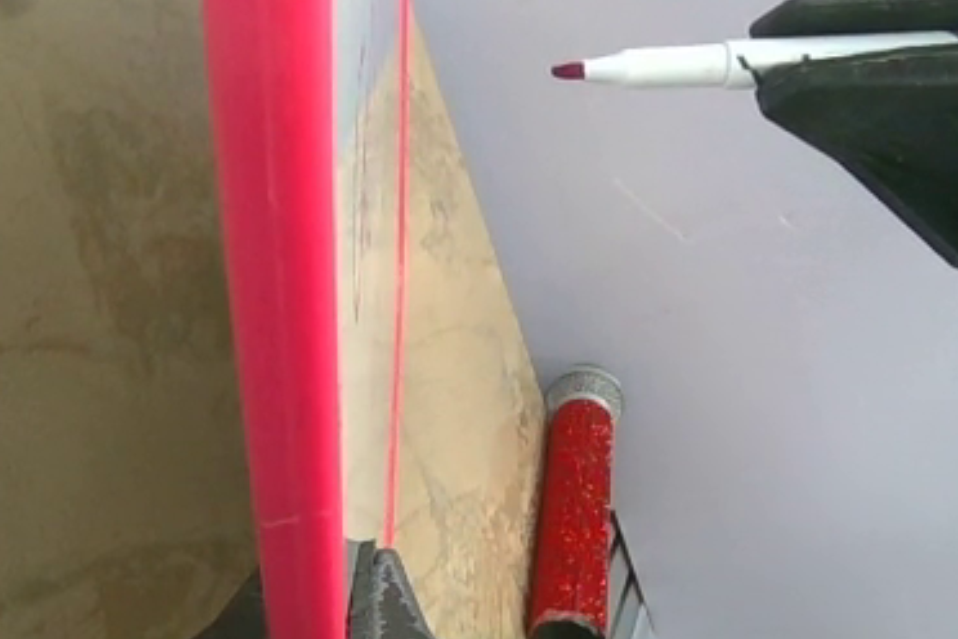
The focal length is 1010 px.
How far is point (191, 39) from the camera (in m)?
0.363
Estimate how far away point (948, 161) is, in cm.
21.5
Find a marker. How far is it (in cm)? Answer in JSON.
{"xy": [724, 65], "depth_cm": 20.4}
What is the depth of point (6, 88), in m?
0.266
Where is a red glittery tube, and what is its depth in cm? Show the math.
Location: (575, 495)
Endpoints: (539, 513), (608, 518)
Size in the image = √((608 − 539)² + (518 − 513)²) = 69 px
Physical size ≈ 3.9 cm
Depth = focal length × physical size ÷ size in the image = 1010 × 3.9 ÷ 69 = 57.1 cm
